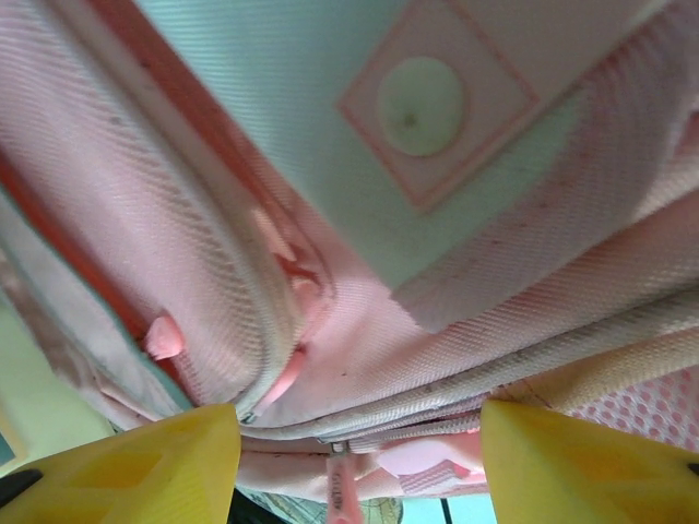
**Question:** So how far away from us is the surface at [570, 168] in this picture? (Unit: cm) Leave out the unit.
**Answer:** 6.2

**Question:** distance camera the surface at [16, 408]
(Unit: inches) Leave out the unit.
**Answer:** 21.9

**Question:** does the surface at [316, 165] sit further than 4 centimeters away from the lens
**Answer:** Yes.

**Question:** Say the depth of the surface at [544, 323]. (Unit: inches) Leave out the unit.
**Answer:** 2.9

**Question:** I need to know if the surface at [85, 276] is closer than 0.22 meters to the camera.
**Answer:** Yes.

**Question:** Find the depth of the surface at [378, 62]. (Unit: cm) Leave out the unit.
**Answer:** 6.5

